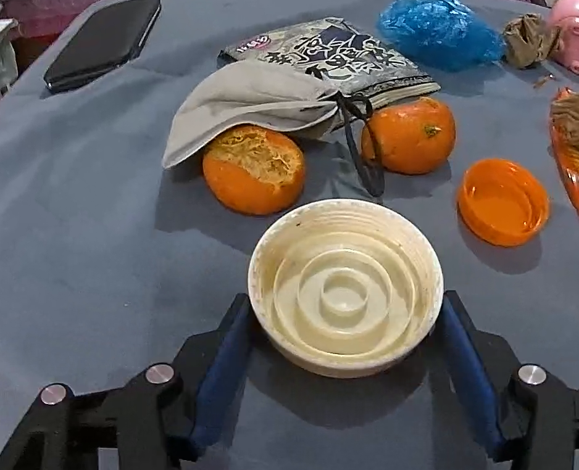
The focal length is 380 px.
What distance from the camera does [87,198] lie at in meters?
0.17

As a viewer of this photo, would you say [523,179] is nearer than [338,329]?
No

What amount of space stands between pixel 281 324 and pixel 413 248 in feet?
0.16

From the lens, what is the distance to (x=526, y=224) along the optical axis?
13.8cm

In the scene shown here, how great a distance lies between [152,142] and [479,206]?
163 millimetres

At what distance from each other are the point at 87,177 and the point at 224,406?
14.4cm

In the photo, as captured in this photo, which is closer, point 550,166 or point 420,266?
point 420,266

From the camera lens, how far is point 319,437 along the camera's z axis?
4.01 inches

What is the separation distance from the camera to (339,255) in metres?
0.13

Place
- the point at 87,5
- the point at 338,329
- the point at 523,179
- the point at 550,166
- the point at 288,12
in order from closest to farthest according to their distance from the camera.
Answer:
the point at 338,329 < the point at 523,179 < the point at 550,166 < the point at 288,12 < the point at 87,5

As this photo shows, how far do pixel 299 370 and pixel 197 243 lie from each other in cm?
6.4

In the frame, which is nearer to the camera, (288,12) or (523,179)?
(523,179)

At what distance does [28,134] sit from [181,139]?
13.0 cm

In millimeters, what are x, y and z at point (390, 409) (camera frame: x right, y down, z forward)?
(29, 54, 105)

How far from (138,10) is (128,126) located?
0.19m

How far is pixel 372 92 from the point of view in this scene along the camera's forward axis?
0.646 feet

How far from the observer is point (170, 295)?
5.29 inches

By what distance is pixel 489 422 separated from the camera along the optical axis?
64 mm

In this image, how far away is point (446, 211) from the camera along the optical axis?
153 mm

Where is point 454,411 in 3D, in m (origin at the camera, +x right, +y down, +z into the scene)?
(0.049, 0.057, 0.102)

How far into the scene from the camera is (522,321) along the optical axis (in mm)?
118

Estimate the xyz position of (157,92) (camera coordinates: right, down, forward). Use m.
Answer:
(-0.087, -0.088, 0.221)

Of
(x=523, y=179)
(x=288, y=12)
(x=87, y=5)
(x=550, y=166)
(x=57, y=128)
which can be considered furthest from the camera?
(x=87, y=5)
